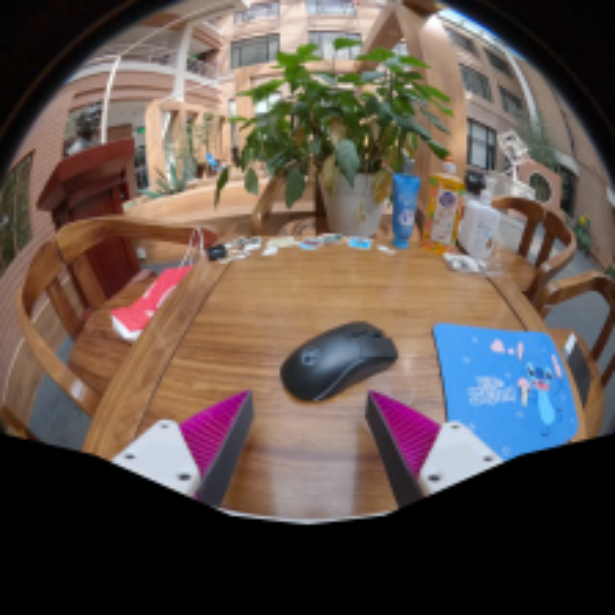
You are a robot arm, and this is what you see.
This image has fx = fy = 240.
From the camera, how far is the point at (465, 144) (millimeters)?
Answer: 1037
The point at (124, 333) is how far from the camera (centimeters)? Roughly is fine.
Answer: 44
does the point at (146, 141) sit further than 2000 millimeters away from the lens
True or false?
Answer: true
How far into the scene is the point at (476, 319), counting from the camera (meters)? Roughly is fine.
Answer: 0.30
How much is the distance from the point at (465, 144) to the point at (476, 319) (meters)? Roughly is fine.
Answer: 1.56
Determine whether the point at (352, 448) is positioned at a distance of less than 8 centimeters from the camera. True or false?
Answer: false
